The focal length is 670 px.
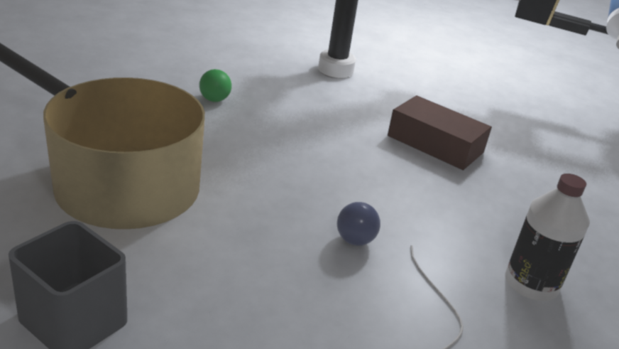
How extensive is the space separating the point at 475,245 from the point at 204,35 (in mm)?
763

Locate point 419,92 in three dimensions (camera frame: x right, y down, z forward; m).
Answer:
(0.212, -0.159, 1.299)

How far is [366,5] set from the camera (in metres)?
1.686

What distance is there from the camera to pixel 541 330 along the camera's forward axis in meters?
0.791

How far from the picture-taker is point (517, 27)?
1.691 metres

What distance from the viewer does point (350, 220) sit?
84.8cm

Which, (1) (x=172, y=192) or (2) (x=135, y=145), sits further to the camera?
(2) (x=135, y=145)

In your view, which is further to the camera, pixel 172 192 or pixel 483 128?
pixel 483 128

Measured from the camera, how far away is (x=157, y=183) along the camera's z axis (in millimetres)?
828

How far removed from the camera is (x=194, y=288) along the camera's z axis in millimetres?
777

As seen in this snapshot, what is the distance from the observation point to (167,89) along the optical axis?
0.947 m

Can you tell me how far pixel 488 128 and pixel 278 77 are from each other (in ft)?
1.336

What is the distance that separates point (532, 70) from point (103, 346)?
1.113m

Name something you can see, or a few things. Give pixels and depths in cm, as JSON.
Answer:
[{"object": "bin", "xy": [64, 270], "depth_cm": 73.5}, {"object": "box", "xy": [439, 131], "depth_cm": 107.3}, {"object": "bottle", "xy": [549, 240], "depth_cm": 78.8}, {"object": "pot", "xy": [121, 128], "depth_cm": 98.2}]

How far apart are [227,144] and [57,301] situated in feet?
1.526

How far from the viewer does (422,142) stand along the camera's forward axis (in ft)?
3.605

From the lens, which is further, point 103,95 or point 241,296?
point 103,95

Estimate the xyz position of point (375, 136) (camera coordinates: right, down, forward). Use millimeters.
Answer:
(112, -64, 1132)
